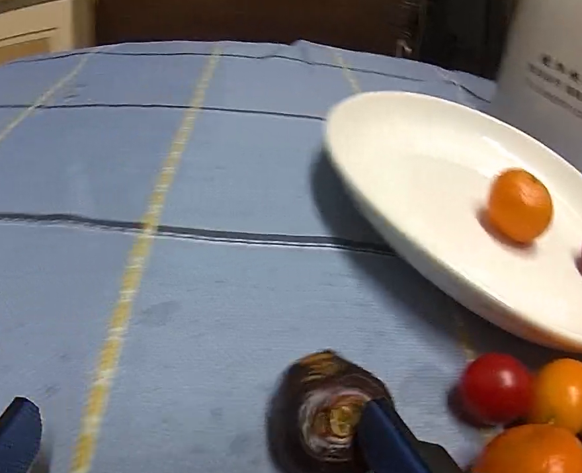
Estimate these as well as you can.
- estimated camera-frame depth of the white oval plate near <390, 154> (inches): 11.1
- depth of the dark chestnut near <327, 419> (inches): 4.6
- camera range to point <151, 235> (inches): 7.8
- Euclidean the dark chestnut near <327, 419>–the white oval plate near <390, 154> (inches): 8.3
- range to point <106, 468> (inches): 4.3
